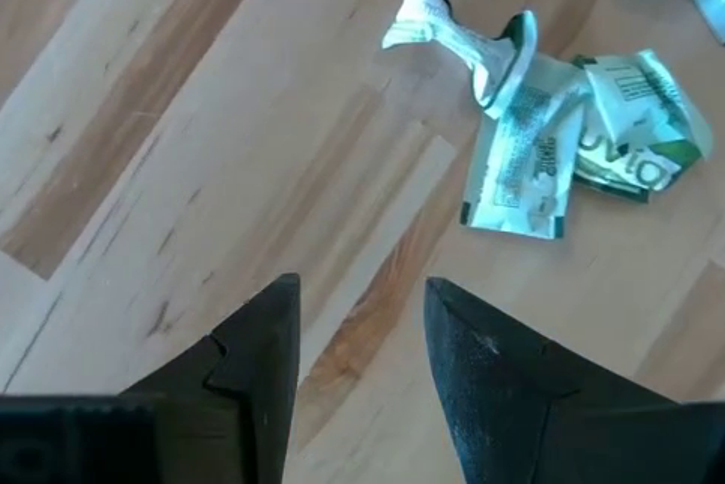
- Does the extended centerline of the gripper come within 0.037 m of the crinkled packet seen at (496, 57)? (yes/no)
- no
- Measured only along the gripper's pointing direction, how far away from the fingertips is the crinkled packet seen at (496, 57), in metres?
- around 0.063 m
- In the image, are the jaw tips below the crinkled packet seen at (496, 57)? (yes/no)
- yes
